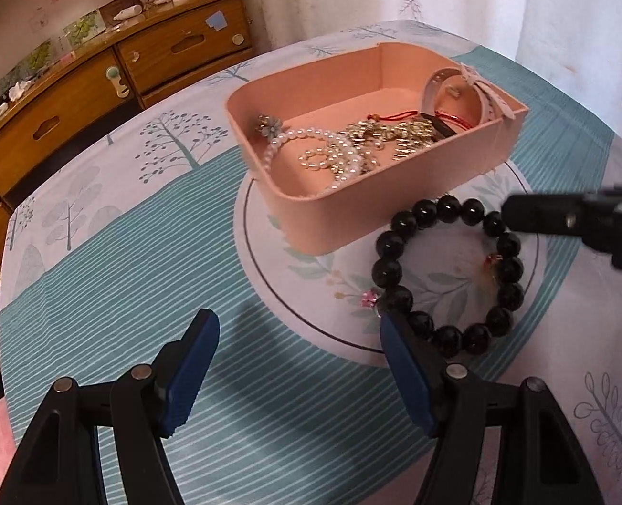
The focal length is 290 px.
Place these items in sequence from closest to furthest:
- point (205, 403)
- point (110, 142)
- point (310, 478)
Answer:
point (310, 478) < point (205, 403) < point (110, 142)

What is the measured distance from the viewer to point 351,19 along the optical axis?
0.432 m

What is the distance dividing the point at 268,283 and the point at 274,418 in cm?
7.0

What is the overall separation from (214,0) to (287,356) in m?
0.793

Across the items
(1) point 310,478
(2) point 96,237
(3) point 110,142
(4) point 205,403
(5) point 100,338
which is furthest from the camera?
(3) point 110,142

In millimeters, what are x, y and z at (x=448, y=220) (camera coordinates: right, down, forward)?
(80, -18, 156)

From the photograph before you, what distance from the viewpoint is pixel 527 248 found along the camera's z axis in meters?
0.146

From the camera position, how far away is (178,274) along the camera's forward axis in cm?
16.2

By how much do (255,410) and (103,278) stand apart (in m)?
0.137

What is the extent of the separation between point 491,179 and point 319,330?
15.7 cm

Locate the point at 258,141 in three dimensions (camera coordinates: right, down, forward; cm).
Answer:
(-3.9, -8.2, 20.3)

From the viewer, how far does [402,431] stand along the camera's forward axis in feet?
0.356

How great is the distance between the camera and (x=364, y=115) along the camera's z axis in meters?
0.221

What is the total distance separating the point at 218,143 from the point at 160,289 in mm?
132

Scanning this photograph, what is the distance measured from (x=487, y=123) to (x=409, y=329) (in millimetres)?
126

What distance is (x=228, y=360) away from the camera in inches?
5.28

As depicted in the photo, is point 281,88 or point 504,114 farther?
point 281,88

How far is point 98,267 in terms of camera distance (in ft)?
0.562

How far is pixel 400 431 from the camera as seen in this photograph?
10.9cm

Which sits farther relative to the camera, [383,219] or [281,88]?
[281,88]

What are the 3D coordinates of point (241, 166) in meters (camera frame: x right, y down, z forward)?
(-0.051, -0.063, 0.205)

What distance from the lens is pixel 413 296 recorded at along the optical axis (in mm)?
142

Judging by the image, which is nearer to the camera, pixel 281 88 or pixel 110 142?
pixel 281 88
